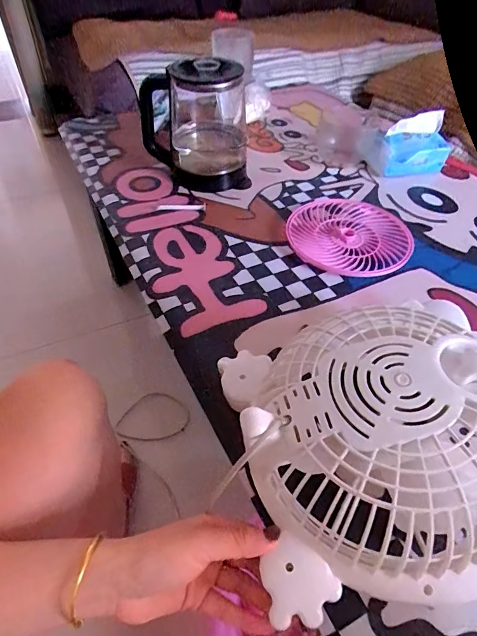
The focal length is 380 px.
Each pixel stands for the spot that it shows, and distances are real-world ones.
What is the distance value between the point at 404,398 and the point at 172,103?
587 millimetres

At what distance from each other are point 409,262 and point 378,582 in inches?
16.12

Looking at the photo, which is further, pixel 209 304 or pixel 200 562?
pixel 209 304

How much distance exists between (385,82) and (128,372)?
1.372m

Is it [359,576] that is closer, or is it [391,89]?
[359,576]

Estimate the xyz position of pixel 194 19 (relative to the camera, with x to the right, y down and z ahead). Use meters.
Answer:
(-0.171, -1.142, 1.487)

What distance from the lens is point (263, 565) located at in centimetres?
27.3

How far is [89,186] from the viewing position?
26.00 inches

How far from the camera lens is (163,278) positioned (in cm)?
52.0

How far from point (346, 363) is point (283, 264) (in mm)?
303

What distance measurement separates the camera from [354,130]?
0.713 meters

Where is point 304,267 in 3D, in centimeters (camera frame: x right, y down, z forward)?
(9.2, -7.1, 54.2)

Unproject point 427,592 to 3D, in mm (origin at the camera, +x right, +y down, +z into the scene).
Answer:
(127, 185, 254)

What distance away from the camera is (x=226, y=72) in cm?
57.7

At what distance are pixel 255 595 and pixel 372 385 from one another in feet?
0.682

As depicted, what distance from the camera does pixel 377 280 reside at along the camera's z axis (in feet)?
1.708

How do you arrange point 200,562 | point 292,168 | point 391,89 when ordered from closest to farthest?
point 200,562
point 292,168
point 391,89

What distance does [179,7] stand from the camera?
1335 millimetres

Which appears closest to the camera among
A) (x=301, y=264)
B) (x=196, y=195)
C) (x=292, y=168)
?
(x=301, y=264)

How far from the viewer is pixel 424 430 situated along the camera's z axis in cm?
23.4

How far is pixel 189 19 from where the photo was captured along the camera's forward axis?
4.768 ft

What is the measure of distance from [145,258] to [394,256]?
1.171 ft

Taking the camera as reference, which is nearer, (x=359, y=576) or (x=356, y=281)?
(x=359, y=576)
